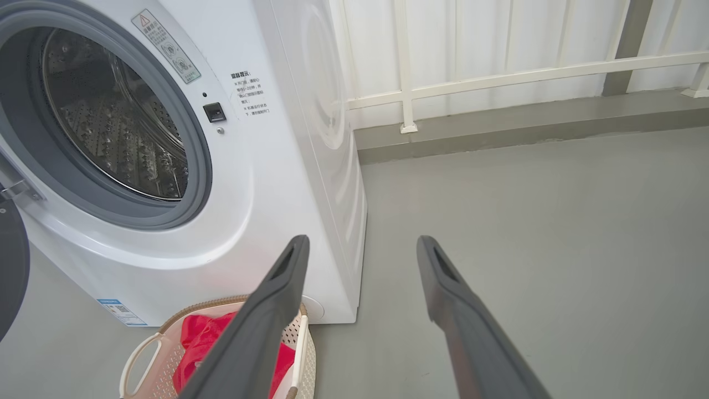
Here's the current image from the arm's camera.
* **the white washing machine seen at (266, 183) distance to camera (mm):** 370
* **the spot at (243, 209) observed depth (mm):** 416
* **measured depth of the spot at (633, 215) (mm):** 646
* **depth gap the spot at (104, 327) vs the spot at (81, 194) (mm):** 257
